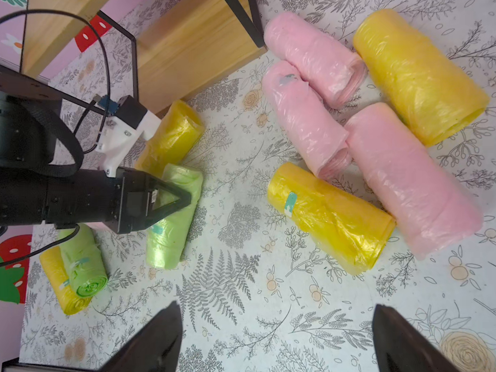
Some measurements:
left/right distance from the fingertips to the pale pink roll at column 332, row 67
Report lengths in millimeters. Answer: Around 60 millimeters to the right.
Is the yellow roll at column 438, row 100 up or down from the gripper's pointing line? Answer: To aim directly at the yellow roll at column 438, row 100, the end effector must shift, in its own frame, up.
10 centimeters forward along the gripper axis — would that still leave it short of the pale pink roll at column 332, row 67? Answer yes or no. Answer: yes
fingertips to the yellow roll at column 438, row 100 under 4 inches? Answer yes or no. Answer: no
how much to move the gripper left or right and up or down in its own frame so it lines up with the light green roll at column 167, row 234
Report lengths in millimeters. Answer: It's 155 millimeters to the left and 118 millimeters down.
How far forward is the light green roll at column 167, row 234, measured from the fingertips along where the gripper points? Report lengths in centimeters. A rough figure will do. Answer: Close to 21 centimeters.
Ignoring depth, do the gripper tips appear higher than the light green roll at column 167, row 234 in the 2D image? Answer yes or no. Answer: No.
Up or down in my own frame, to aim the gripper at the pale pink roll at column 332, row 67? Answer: In the gripper's own frame, the vertical direction toward the pale pink roll at column 332, row 67 is up.
